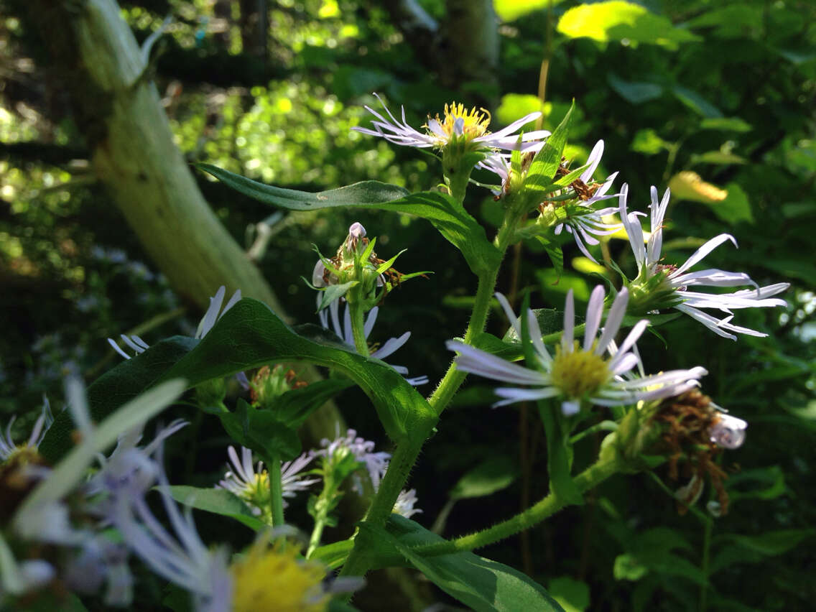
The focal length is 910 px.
**Which one is more in the foreground, the green leaf located at (246, 353) or the yellow disc floret located at (463, 121)?**
green leaf

**Which one is more in the foreground, the flower bud located at (272, 384) or the green plant stalk located at (525, 516)?**
green plant stalk

**Which one is more in the foreground, the surface at (261, 439) or the surface at (579, 407)?**
surface at (579, 407)

**Which one is more in the foreground, the surface at (578, 379) or the surface at (529, 170)?**
surface at (578, 379)

**How far is it from the yellow disc floret located at (463, 121) over to the green plant stalk located at (525, 516)? (Unit: inches)**
2.5

